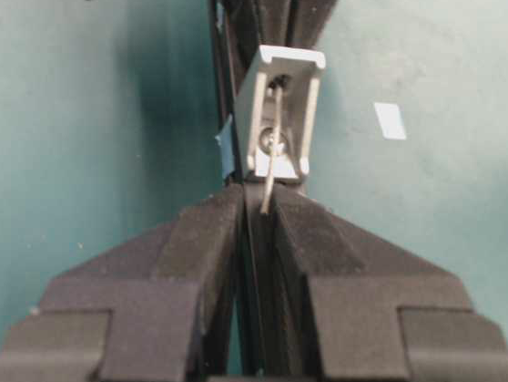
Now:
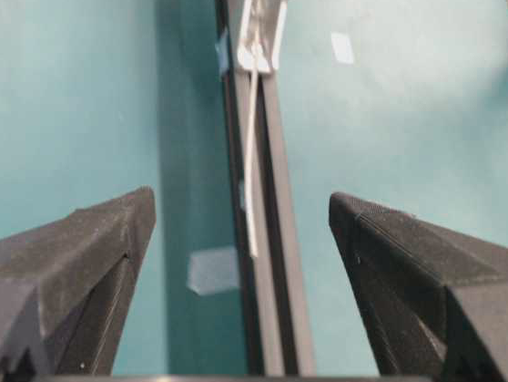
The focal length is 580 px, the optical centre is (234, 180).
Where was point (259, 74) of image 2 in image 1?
[280, 179]
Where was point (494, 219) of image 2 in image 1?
out of view
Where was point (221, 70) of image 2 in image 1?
[224, 173]
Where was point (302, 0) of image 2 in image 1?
[334, 59]
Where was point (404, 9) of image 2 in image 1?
[466, 63]
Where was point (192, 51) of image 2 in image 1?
[188, 138]
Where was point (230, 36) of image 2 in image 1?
[237, 126]
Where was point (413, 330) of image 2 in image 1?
on the gripper
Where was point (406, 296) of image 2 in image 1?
on the gripper
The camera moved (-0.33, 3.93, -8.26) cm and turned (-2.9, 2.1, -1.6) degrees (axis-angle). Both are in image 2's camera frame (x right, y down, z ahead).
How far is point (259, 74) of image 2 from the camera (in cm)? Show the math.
In image 1: (280, 179)
Lens distortion: small
Without the rotation = (280, 179) rotated by (2.9, -2.1, 1.6) degrees = (259, 151)
Disparity in y = 151 − 74 = 77 px
Pixels from centre = 151 − 180 = -29 px
Depth = (focal length × move down − pixels from centre × move ahead) / disparity = (580 × 3.93 − (-29) × (-8.26)) / 77 = (2279.4 − 239.54) / 77 = 2039.86 / 77 = 26.5 cm
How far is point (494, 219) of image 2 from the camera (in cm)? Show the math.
In image 1: out of view, so can't triangulate
Depth ≈ 30.9 cm
